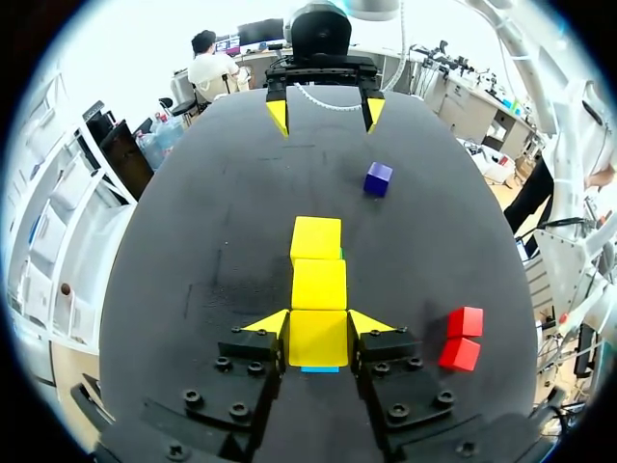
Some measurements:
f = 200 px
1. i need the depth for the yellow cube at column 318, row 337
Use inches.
3.8 in
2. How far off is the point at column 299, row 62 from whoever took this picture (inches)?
7.0 in
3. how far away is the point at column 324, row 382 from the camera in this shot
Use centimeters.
15.3 cm
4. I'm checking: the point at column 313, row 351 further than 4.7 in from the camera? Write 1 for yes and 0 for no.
0
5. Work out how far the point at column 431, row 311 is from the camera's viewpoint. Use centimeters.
18.7 cm
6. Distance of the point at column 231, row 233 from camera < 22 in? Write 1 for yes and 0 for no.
1
